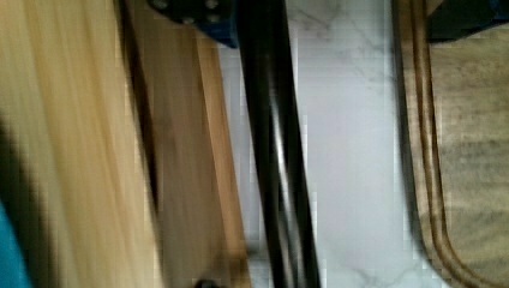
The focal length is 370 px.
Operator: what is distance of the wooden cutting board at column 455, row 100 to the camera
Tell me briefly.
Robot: Roughly 0.211 m from the viewpoint.
